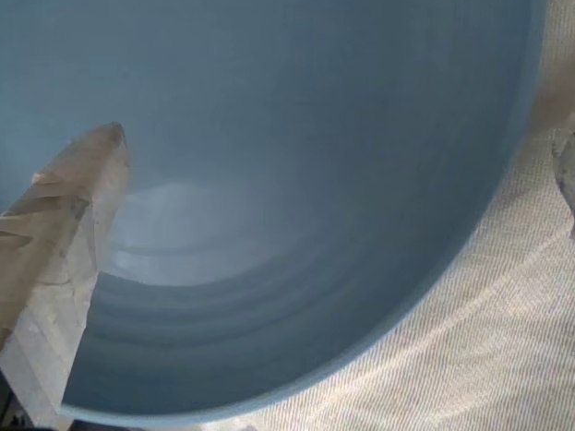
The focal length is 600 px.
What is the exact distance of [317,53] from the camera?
14.4cm

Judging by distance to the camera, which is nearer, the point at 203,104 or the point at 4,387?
the point at 4,387

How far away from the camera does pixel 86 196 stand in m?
0.10

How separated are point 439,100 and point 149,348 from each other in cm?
10.0

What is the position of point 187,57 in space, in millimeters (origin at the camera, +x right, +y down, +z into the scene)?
(-27, -43, 159)

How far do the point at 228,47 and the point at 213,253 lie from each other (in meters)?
0.05

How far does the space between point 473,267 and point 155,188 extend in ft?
0.28

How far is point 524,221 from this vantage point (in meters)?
0.13

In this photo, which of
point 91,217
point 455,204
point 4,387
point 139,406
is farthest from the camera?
point 139,406

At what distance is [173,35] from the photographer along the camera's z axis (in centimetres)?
16.0

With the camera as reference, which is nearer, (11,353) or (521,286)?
(11,353)

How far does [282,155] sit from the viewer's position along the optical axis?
0.15 meters

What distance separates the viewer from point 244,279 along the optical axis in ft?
0.51

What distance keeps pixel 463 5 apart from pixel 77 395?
0.13 meters

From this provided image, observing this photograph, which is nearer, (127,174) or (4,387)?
(4,387)

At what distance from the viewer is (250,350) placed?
153 mm

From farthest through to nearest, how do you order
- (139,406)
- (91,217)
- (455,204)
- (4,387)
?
(139,406)
(455,204)
(91,217)
(4,387)

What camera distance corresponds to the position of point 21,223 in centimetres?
9.5

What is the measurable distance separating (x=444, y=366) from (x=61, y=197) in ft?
0.31

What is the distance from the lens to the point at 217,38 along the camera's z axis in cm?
15.6

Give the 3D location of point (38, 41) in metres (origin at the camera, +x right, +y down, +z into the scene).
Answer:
(-0.075, -0.053, 0.176)

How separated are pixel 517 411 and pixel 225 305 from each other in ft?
0.24

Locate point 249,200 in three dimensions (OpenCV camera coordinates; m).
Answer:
(-0.009, -0.004, 0.154)
